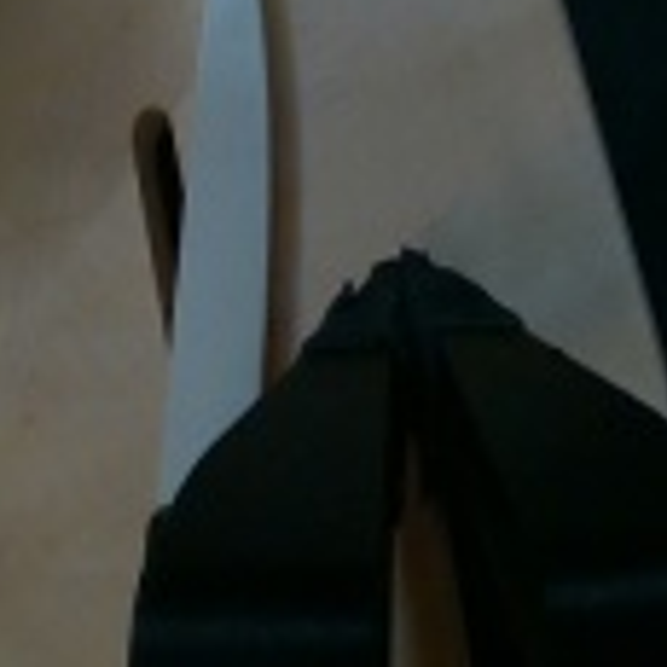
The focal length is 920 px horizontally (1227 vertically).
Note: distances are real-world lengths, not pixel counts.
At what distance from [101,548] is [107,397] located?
0.02m

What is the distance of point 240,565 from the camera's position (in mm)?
78

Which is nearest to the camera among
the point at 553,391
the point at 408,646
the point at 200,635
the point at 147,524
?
the point at 200,635

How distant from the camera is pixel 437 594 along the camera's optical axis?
13.0 cm

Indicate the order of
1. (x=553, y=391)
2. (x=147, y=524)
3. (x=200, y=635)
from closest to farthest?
(x=200, y=635) → (x=553, y=391) → (x=147, y=524)

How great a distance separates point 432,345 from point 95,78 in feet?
0.26

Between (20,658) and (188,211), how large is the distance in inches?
2.53

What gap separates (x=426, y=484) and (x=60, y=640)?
0.224ft

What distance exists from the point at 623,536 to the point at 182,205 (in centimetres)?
10.3

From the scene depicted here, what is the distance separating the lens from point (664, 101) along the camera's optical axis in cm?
23.5

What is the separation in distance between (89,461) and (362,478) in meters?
0.08

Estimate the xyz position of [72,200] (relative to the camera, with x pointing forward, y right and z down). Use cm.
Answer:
(16.4, -4.7, -1.8)

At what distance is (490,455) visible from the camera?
91mm

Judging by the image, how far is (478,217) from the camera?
0.14 meters

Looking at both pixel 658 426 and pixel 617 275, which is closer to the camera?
pixel 658 426

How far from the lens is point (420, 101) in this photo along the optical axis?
145 mm

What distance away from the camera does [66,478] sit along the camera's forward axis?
0.16 metres

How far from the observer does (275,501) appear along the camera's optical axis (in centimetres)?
8.6

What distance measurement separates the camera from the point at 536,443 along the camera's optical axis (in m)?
0.09

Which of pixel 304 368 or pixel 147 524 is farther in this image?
pixel 147 524

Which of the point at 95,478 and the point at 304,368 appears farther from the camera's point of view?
the point at 95,478

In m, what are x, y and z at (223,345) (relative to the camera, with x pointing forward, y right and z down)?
(0.147, -0.017, 0.001)

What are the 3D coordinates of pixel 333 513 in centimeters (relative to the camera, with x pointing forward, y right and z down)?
(8.4, 0.0, 1.2)
